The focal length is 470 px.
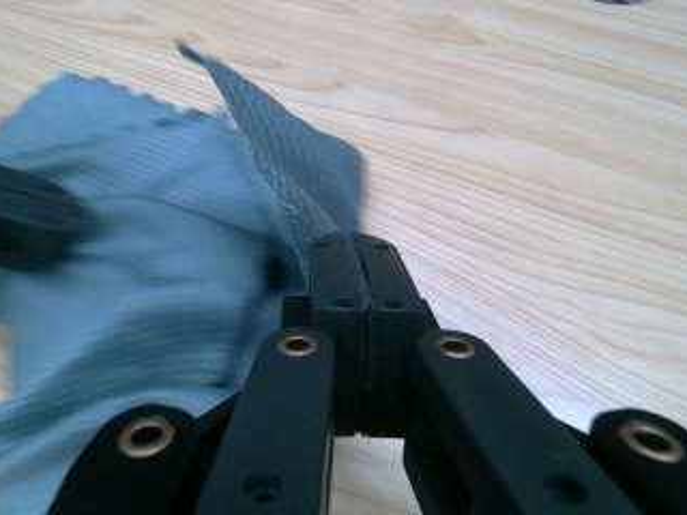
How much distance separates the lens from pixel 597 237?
6.80 inches

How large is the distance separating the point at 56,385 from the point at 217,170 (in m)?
0.10

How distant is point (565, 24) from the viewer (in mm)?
246

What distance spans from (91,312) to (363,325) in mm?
83

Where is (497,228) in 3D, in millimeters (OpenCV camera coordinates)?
(55, -11, 173)

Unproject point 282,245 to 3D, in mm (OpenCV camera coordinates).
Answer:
(-21, -4, 158)

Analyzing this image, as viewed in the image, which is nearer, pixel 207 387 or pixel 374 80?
pixel 207 387

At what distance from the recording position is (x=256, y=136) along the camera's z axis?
0.565 ft

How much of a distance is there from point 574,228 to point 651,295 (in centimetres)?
3.2

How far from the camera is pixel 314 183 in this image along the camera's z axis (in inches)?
6.54

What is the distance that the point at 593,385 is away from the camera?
14.3 centimetres

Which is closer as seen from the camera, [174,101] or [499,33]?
[174,101]

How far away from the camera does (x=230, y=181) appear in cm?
17.1

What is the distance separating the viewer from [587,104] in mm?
213

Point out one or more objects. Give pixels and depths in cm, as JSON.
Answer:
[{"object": "cloth", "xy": [136, 247], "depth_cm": 14.1}]

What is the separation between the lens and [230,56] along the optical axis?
225mm

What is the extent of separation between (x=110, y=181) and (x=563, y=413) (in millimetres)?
175

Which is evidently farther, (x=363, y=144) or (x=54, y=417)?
(x=363, y=144)
